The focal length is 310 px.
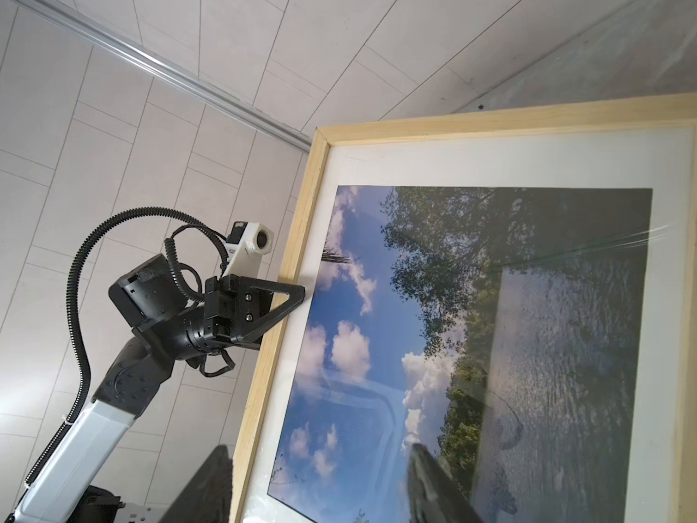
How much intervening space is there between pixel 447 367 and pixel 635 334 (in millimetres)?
113

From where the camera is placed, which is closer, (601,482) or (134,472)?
(601,482)

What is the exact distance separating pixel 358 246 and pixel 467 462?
198 mm

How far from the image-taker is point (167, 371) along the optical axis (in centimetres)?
36.8

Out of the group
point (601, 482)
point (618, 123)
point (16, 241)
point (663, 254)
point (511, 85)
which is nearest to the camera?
point (601, 482)

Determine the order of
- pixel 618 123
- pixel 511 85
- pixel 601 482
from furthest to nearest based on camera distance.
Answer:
pixel 511 85 → pixel 618 123 → pixel 601 482

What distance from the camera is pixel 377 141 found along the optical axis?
0.357 meters

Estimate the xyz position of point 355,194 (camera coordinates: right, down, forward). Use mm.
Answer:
(5, -67, 351)

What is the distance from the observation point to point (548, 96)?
1.434ft

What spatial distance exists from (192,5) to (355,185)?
49.1 cm

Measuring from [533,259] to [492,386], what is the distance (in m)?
0.093

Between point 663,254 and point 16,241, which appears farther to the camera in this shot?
point 16,241

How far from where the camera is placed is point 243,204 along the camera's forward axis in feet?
2.668

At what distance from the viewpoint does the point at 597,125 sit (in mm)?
255

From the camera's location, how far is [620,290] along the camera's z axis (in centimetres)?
21.5

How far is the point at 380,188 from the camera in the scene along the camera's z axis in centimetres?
33.6

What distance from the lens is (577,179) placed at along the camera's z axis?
0.250 metres

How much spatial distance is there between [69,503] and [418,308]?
1.525 ft

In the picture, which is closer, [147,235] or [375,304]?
[375,304]

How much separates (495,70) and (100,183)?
81.7cm

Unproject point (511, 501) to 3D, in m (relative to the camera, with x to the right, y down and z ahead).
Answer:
(0.107, 0.148, 0.204)

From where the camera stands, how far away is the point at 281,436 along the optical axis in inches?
11.76

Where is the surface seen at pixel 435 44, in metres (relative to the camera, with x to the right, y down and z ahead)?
(0.130, -0.311, 0.520)
